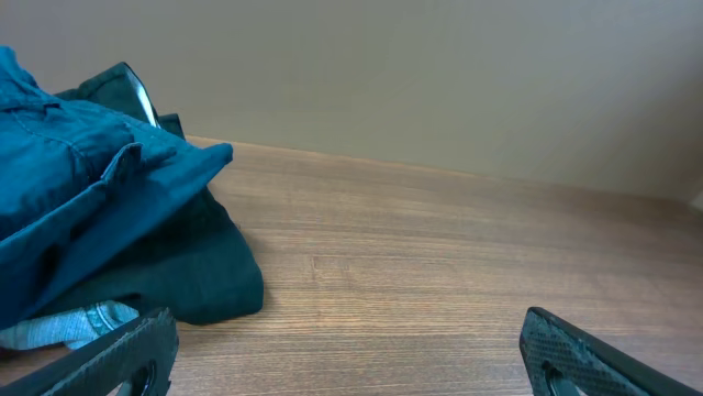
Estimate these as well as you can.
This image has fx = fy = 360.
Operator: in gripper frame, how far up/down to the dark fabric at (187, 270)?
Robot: down 93 mm
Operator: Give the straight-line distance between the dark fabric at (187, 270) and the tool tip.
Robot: 212 mm
